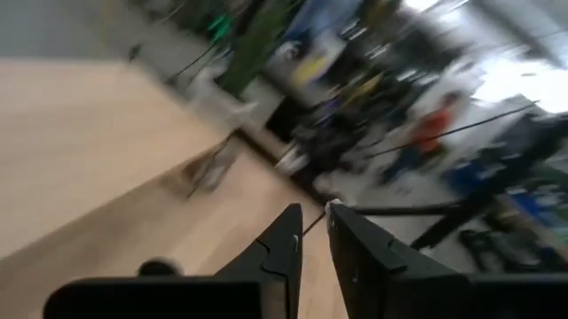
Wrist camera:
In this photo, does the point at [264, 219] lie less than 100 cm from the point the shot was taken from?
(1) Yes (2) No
(1)
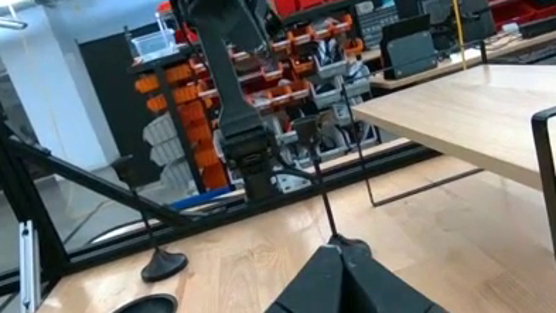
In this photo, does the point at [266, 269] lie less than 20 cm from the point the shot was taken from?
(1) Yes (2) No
(2)
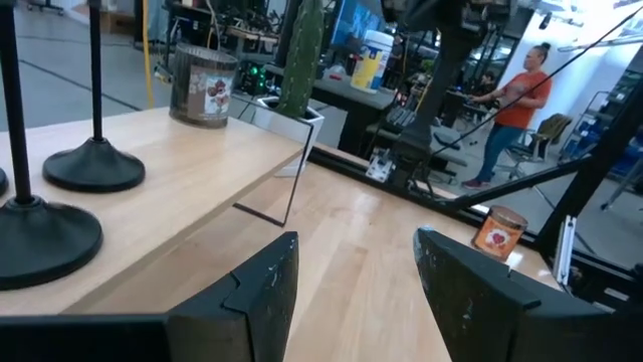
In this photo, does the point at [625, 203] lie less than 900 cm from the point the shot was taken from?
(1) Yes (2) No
(1)
